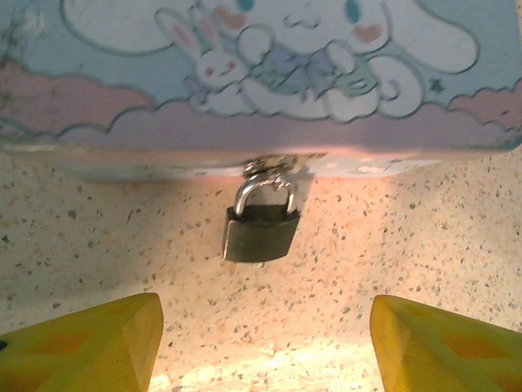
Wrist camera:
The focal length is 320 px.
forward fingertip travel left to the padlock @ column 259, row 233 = 5cm.
